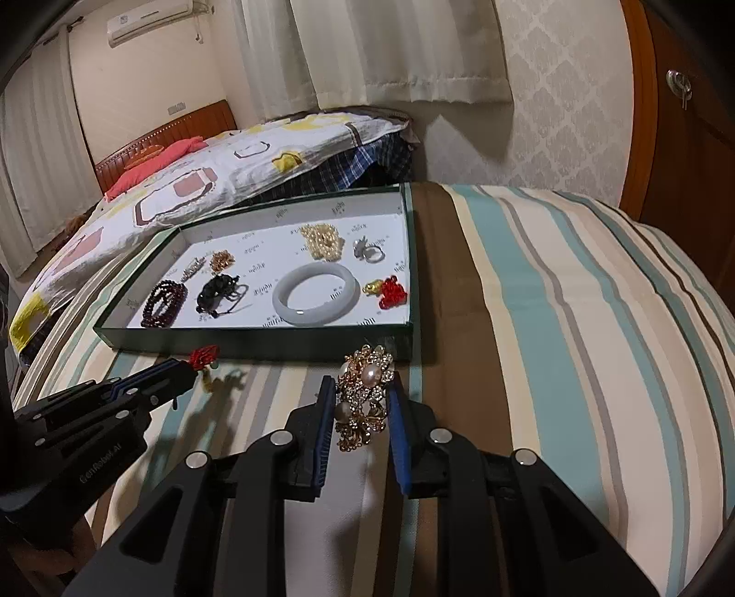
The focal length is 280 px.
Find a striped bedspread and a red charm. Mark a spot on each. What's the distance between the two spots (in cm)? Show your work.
Striped bedspread: pixel (570, 334), depth ≈ 16.2 cm
Red charm: pixel (394, 293), depth ≈ 20.8 cm
Gap in the image plane ≈ 13.1 cm
Depth gap = 20.8 - 16.2 = 4.6 cm
Total distance = √(gap in the image plane² + depth gap²) = √(13.1² + 4.6²) = 13.9 cm
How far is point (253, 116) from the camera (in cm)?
178.2
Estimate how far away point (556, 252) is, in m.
0.228
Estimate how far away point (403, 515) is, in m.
0.109
